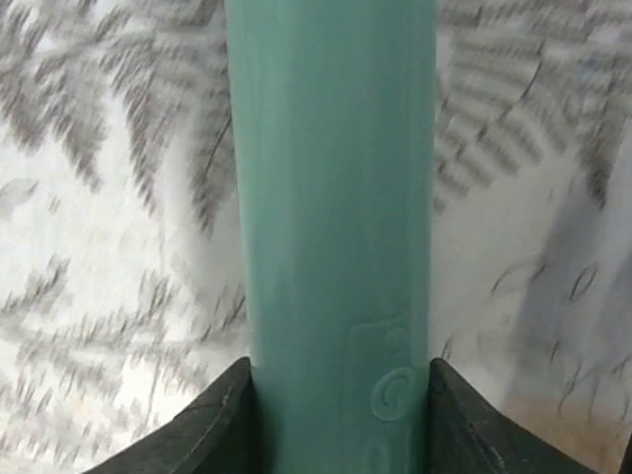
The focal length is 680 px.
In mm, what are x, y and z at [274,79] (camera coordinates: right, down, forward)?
(-6, -23, 104)

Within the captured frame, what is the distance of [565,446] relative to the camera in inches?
6.14

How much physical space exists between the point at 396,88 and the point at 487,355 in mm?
72

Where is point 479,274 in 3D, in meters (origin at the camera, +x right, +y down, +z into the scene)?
(0.035, 0.008, 0.142)

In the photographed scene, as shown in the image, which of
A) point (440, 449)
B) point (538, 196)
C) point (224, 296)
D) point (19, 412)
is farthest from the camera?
point (19, 412)

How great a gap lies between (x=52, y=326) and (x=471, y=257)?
100mm

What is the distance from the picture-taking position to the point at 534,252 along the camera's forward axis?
0.138 metres

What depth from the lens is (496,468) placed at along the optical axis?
81 millimetres

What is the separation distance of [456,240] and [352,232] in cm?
4.0

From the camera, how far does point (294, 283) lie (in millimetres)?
110

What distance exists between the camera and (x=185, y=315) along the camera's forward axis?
157 millimetres

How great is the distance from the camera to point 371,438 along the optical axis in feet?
0.380

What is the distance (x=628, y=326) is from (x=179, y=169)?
0.101 metres

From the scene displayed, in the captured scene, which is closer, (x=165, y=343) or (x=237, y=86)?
(x=237, y=86)

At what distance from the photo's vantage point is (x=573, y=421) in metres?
0.153

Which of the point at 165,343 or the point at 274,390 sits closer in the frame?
the point at 274,390

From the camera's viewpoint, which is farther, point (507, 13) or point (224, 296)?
point (224, 296)

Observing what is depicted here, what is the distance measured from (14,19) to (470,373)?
11.9 cm

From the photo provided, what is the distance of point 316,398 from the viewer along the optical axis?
0.374 feet

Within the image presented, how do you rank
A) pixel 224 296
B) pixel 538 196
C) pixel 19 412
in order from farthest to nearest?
pixel 19 412 → pixel 224 296 → pixel 538 196

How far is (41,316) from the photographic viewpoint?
0.534ft

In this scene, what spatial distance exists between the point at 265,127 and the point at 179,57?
0.120ft

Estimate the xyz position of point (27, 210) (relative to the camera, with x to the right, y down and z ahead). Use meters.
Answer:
(-0.063, -0.006, 0.152)
